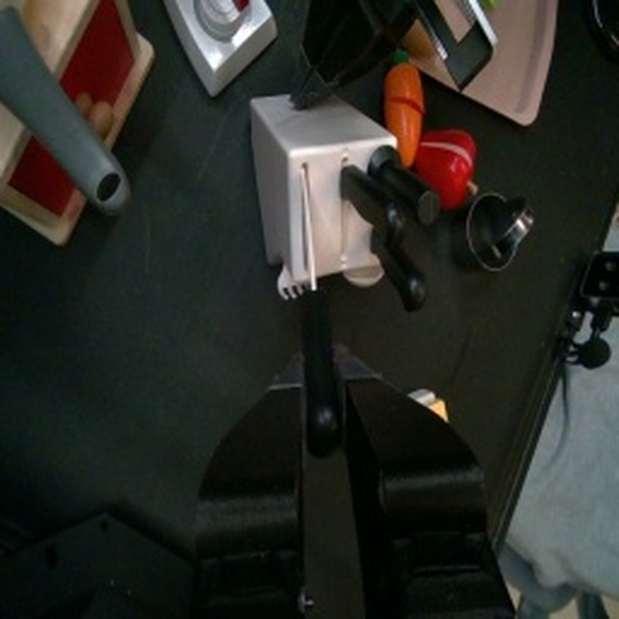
Question: Compared to pixel (269, 545), how much farther from the lens is pixel (153, 310)?
Answer: roughly 25.4 centimeters

Question: From the camera, how far is pixel (429, 66)?
Answer: roughly 37.8 centimeters

Question: I need the actual distance from pixel (269, 545) to pixel (194, 395), not the on-screen one.
Answer: roughly 27.8 centimeters

